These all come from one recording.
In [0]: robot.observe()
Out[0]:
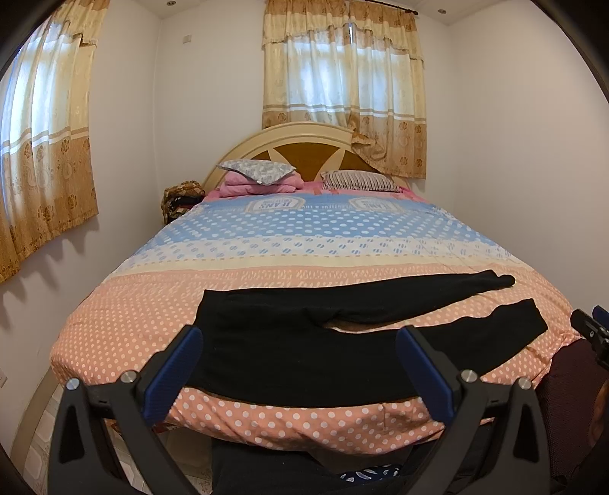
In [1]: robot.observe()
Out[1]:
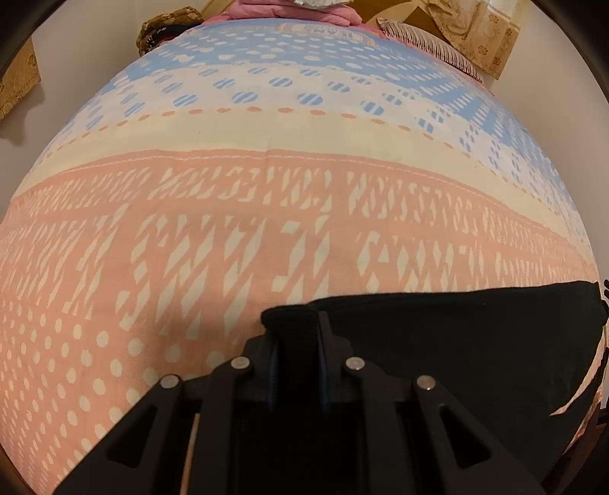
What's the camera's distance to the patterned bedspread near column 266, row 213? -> 0.14 metres
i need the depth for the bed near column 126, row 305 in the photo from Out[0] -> 0.46 metres
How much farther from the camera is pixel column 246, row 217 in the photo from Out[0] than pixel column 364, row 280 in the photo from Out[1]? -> 0.93 metres
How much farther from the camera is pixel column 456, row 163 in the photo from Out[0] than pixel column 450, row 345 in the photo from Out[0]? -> 1.49 metres
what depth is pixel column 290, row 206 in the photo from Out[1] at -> 0.14 metres
